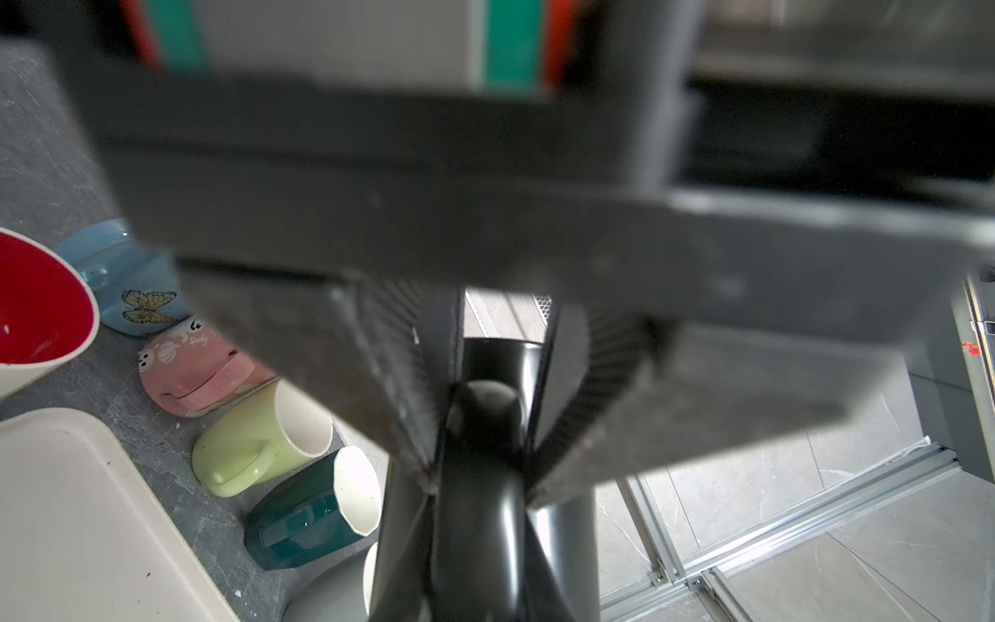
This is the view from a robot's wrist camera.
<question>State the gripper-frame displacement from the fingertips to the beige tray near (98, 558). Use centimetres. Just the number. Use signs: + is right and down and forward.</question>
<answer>(-25.9, 15.7, 7.7)</answer>
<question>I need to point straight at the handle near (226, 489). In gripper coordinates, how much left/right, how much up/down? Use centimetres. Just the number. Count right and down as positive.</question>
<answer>(-21.8, 17.2)</answer>
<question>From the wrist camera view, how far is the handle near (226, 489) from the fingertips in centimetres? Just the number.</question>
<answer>31.1</answer>
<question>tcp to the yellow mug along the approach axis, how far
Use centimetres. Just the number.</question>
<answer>16.1</answer>
